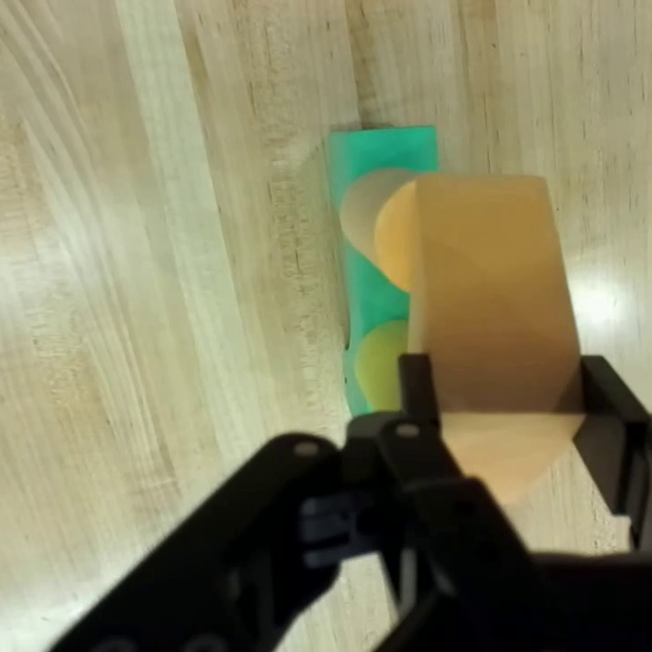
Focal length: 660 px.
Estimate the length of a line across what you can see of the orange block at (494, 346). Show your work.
True size ≈ 9.3 cm
Endpoints: (461, 176), (523, 494)
Size in pixels = √((523 − 461)² + (494 − 176)²) = 324 px
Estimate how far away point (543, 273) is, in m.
0.178
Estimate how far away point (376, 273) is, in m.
0.283
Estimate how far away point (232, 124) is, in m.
0.329
